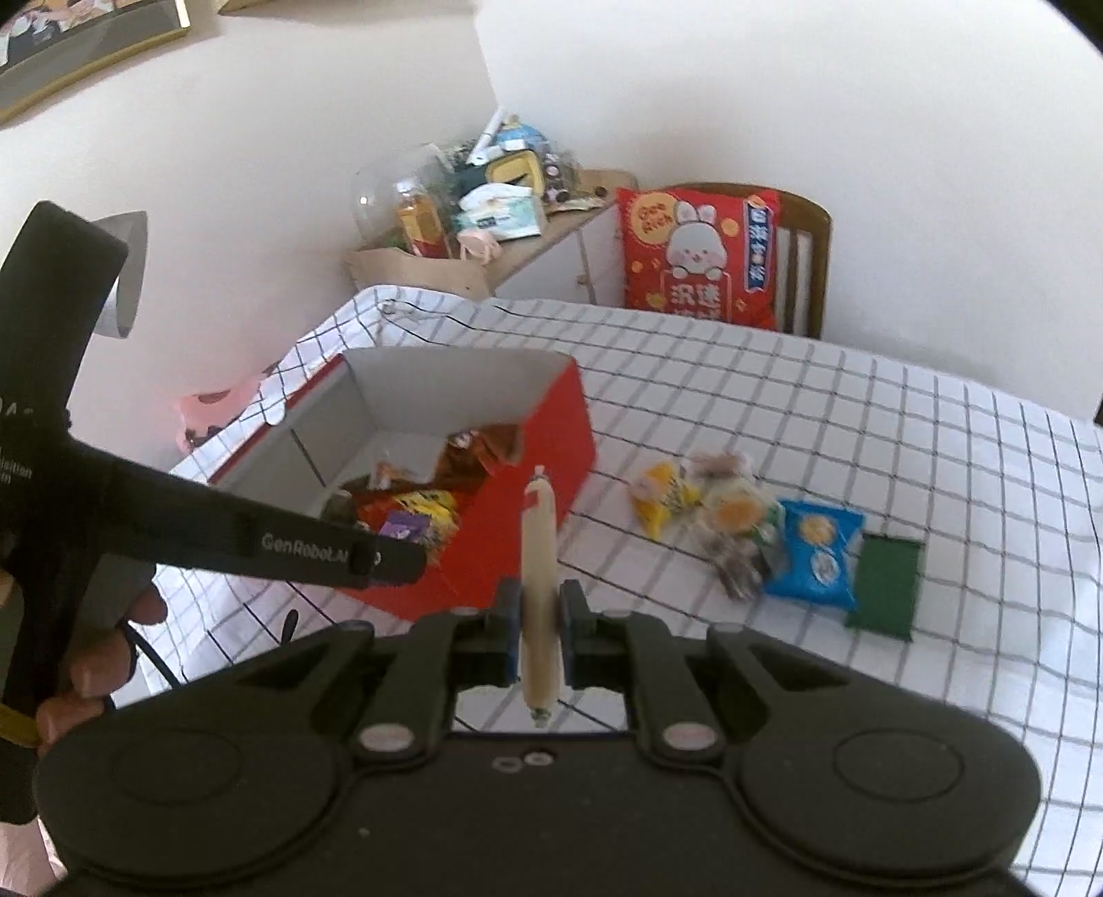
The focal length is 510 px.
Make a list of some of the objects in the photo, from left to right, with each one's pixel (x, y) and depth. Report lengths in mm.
red cardboard box: [367, 406], 547 mm
yellow snack packet: [446, 499], 391 mm
tissue packet: [508, 212], 851 mm
yellow snack packet: [663, 491], 367 mm
red snack bag: [688, 252], 971 mm
wooden chair: [804, 227], 863 mm
blue snack packet: [817, 537], 302 mm
dark green packet: [886, 586], 286 mm

